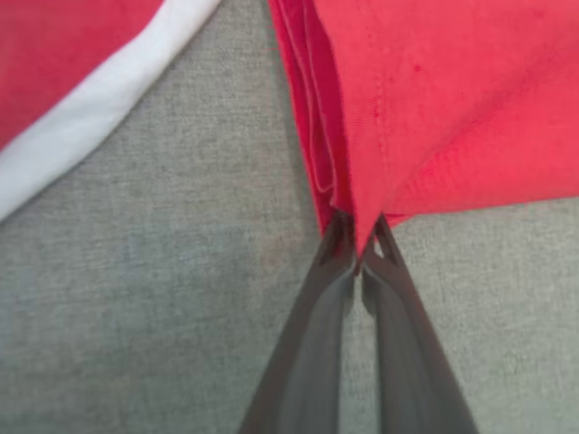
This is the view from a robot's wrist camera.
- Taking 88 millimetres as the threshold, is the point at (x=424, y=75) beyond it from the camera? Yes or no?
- Yes.
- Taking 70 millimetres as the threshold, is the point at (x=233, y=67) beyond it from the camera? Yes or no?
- Yes.
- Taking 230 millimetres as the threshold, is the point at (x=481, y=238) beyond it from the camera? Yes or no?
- No.
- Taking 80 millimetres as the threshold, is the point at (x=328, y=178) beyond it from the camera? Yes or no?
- Yes.
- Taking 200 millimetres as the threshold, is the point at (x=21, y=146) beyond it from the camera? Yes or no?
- No.
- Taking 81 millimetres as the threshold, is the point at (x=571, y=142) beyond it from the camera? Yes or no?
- Yes.
